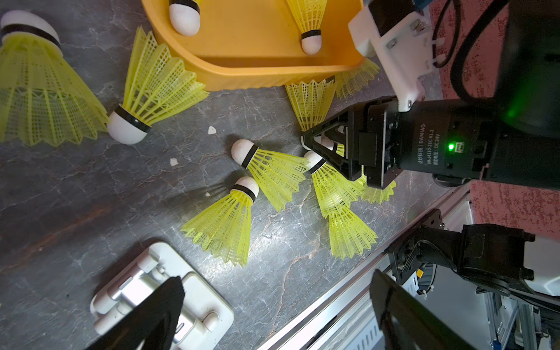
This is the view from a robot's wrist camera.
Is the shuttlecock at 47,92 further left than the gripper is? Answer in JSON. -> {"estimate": true}
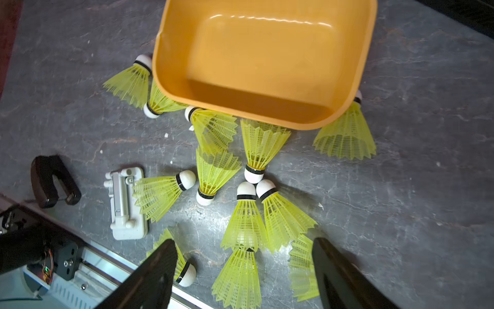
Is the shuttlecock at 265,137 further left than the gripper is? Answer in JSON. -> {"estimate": false}
